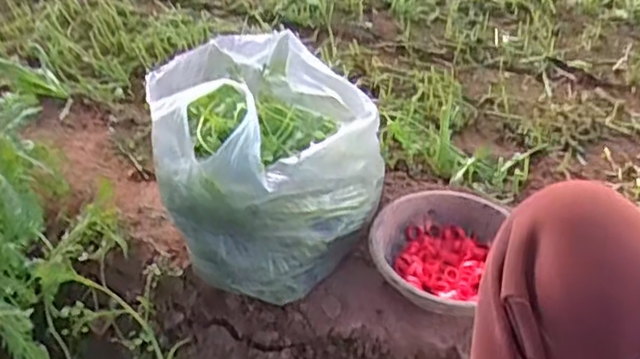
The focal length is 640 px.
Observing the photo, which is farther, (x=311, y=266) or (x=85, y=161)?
(x=85, y=161)

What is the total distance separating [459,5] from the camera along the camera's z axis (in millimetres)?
1556

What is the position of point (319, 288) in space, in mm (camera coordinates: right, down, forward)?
(-1, 138, 809)

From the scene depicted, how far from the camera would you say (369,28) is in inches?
58.41

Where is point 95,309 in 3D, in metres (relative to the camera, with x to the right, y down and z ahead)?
(-0.305, 0.177, 0.866)

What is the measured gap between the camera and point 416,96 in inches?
48.77

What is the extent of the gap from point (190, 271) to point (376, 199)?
0.27 m

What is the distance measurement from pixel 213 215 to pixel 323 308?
195 mm

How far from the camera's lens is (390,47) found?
145.3 centimetres

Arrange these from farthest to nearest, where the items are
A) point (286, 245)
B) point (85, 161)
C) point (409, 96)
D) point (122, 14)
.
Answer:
point (122, 14) > point (409, 96) > point (85, 161) > point (286, 245)

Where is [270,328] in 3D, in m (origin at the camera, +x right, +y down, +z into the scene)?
(-0.064, 0.191, 0.818)

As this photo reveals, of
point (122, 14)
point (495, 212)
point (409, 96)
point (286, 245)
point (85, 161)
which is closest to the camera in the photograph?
point (286, 245)

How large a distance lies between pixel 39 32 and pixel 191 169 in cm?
93.5

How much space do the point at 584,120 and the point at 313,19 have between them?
0.66 meters

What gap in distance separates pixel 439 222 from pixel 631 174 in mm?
399

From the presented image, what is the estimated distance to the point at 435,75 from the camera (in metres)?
1.33

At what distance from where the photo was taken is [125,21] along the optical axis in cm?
153.8

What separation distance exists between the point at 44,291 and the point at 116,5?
93.1 cm

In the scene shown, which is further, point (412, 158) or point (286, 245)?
point (412, 158)

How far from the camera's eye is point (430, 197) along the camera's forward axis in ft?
2.84

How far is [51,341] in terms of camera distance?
0.84 m

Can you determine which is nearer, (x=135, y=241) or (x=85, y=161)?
(x=135, y=241)

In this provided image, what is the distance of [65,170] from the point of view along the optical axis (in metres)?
1.00
